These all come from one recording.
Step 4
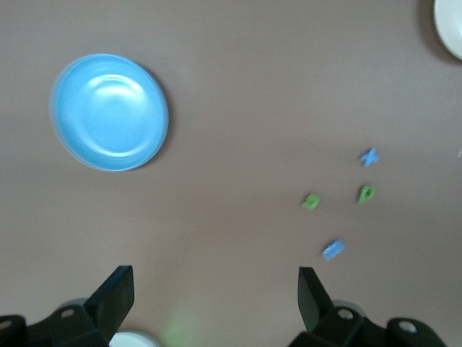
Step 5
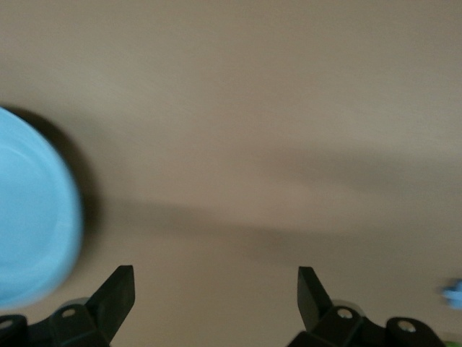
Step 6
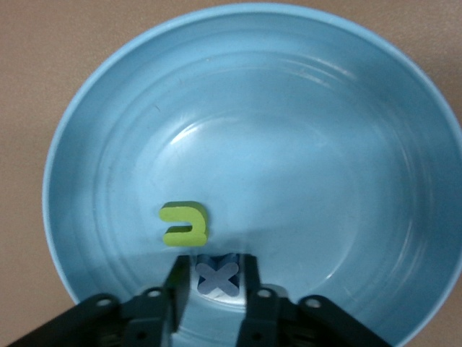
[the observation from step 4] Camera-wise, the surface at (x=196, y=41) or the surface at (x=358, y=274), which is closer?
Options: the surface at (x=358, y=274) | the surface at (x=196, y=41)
the surface at (x=196, y=41)

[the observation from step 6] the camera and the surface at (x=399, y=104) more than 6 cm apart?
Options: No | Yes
Yes

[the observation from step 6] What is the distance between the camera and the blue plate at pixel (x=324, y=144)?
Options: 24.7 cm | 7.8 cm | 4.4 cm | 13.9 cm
13.9 cm

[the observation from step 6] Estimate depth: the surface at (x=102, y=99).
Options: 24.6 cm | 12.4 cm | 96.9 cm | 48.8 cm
12.4 cm

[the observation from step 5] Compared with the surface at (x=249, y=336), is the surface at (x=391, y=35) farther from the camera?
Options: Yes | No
No

